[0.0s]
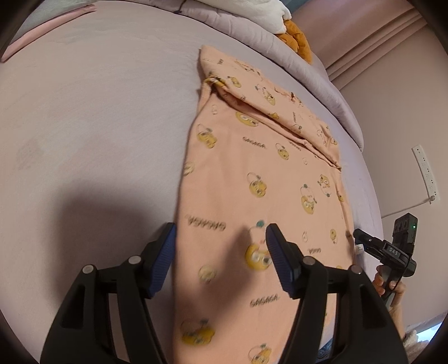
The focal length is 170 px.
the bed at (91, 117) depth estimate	10.0 centimeters.
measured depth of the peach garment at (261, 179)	17.5 centimeters.
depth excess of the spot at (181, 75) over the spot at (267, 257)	4.1 centimeters.
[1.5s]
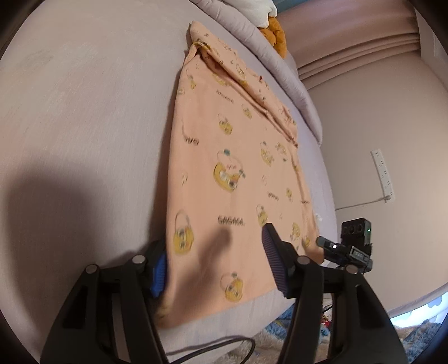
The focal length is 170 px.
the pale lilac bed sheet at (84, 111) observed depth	7.8 centimeters.
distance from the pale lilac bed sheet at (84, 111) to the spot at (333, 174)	134.8 centimeters.
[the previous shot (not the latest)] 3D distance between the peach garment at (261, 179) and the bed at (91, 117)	16.9 centimeters.
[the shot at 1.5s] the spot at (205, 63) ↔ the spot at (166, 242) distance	24.1 centimeters.
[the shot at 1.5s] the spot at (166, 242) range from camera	9.3 centimeters.
